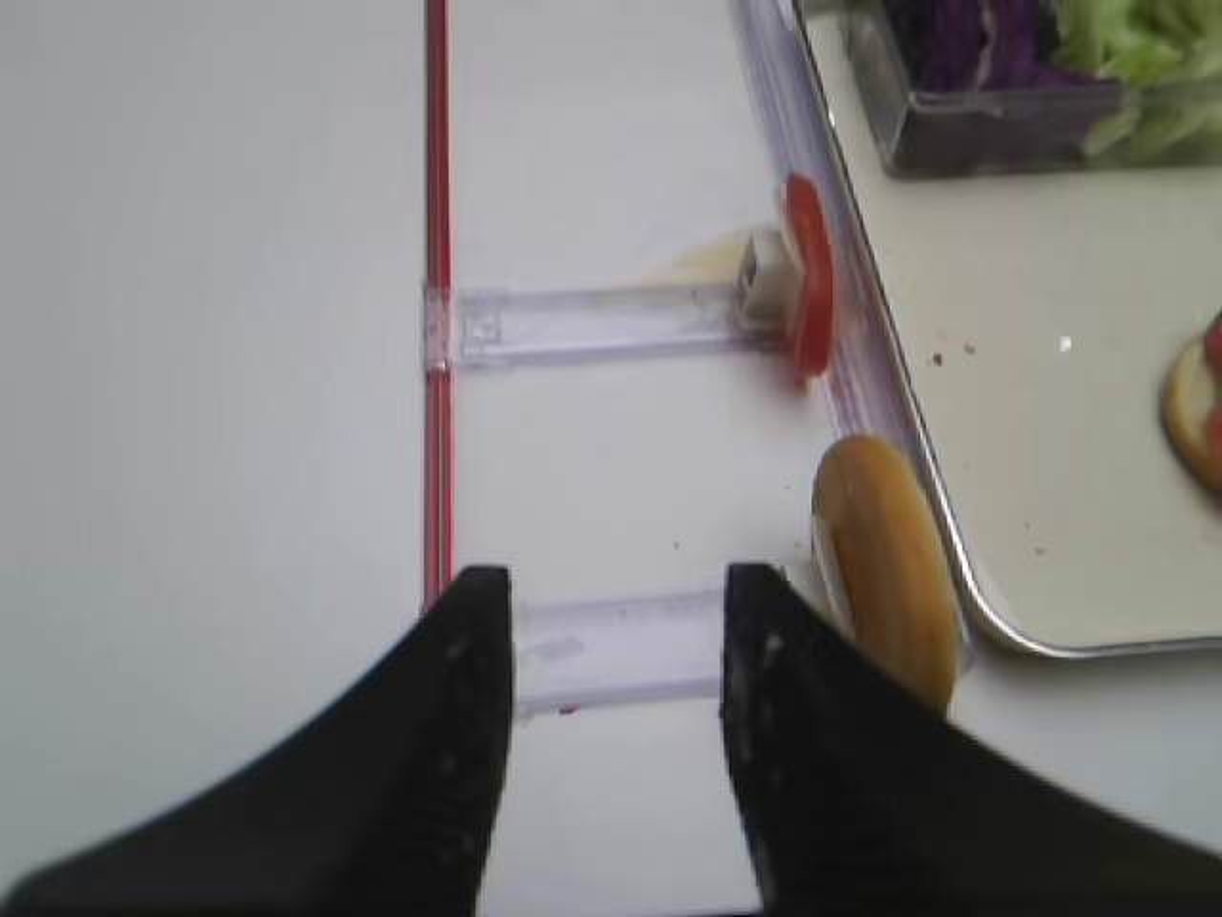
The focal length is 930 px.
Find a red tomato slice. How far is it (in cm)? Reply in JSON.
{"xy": [804, 211], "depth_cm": 36.2}
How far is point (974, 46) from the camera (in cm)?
44.0
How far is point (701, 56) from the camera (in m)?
0.489
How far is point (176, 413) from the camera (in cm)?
37.2
